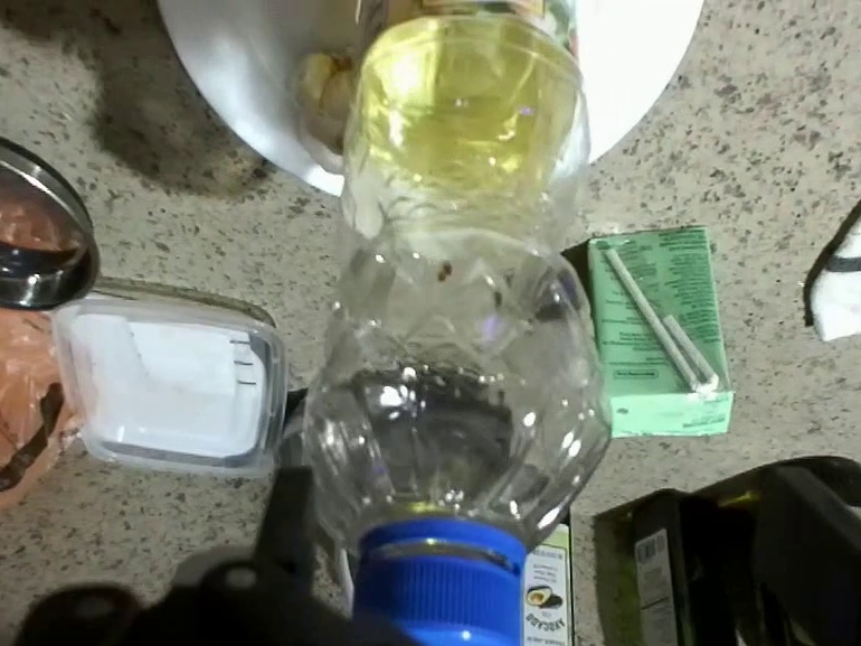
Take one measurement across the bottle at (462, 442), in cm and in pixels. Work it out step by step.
Physical size ≈ 7.5 cm
Endpoints: (314, 380), (578, 491)
Apparent size = √((578 - 314)² + (491 - 380)²) = 286 px
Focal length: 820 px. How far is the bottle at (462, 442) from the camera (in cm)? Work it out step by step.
Depth = focal length × physical size / apparent size = 820 × 7.5 / 286 = 21.5 cm
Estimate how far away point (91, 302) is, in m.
0.51
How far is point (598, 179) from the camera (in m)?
0.42
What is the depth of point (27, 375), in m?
0.55
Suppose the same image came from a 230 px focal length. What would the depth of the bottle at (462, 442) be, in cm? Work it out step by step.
Depth = focal length × physical size / apparent size = 230 × 7.5 / 286 = 6.0 cm
